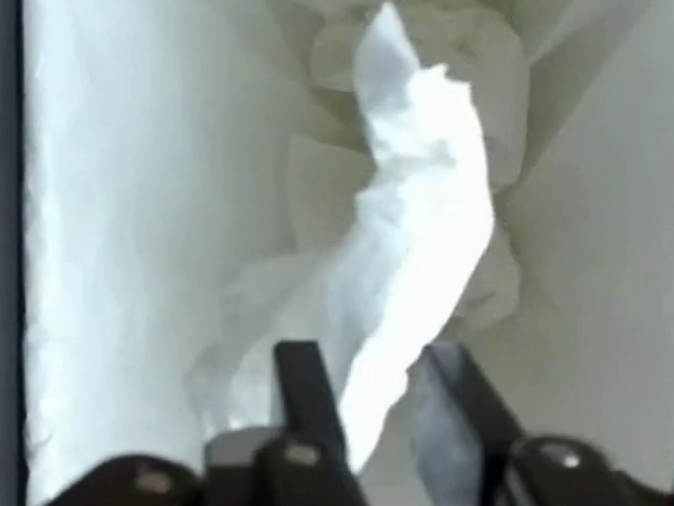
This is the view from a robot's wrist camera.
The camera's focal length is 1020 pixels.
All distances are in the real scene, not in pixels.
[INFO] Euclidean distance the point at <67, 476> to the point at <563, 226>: 35 centimetres
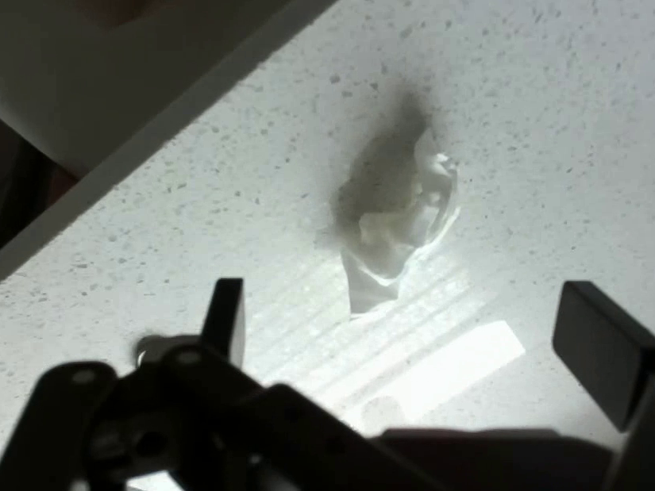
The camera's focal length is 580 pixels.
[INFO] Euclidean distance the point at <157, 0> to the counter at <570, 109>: 56 centimetres
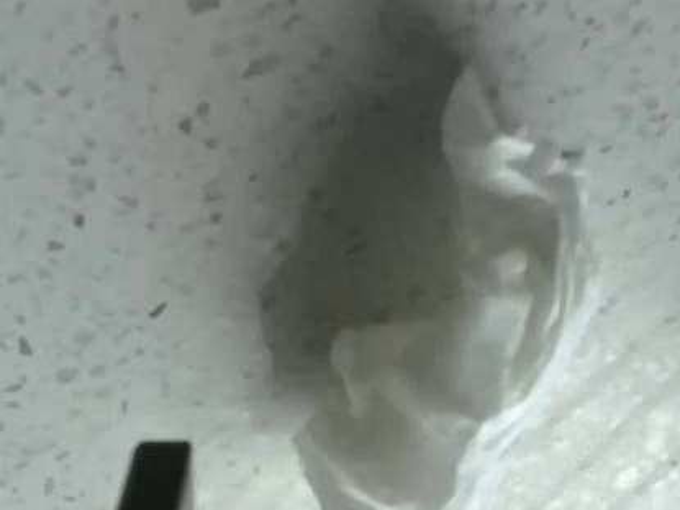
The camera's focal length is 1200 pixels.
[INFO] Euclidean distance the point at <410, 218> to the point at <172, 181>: 5 centimetres
